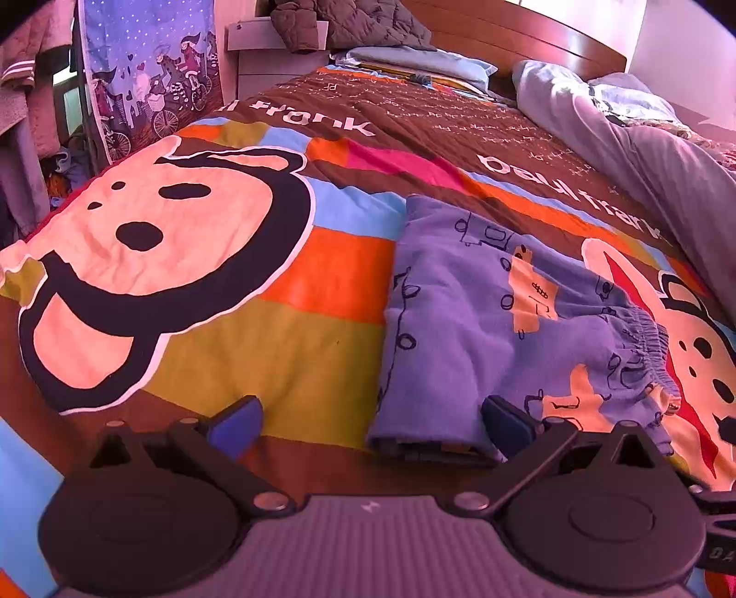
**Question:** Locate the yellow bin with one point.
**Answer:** I don't see a yellow bin.

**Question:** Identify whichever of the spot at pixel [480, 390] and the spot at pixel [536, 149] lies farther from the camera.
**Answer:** the spot at pixel [536, 149]

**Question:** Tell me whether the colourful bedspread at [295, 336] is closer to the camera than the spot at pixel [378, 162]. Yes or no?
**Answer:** yes

